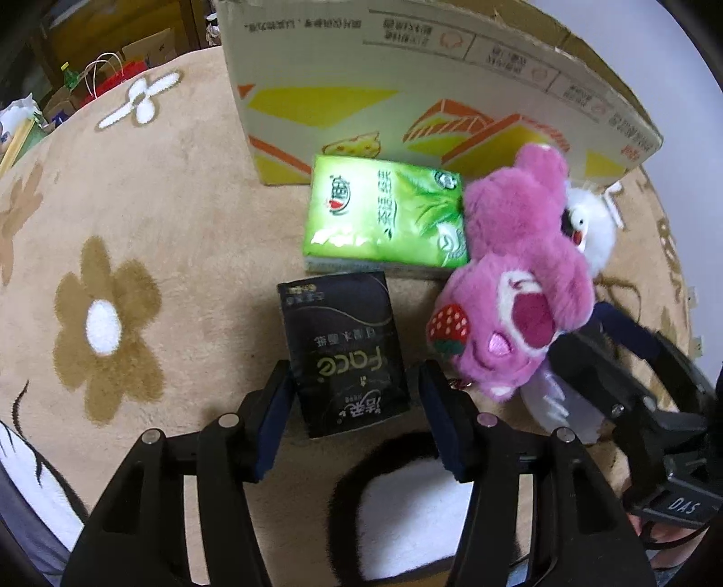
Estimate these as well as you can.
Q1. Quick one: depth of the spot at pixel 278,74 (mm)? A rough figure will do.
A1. 72

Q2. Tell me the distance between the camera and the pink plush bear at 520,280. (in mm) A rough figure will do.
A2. 86

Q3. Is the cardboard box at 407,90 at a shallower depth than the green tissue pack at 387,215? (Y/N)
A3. Y

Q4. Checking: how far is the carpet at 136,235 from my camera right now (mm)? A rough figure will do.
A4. 125

